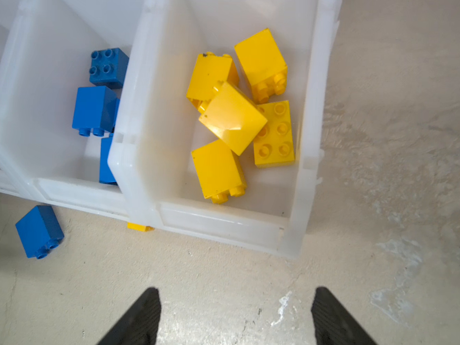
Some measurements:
Measuring how far the dark blue lego near 38,228 is from the small yellow lego near 259,56, with the tape's end hooked on the dark blue lego near 38,228, which way does the tape run across the photo: right or left? Right
In a copy of this image mirrored left-to-right, is the dark blue lego near 38,228 to the left or right of the yellow brick near 273,141? Right
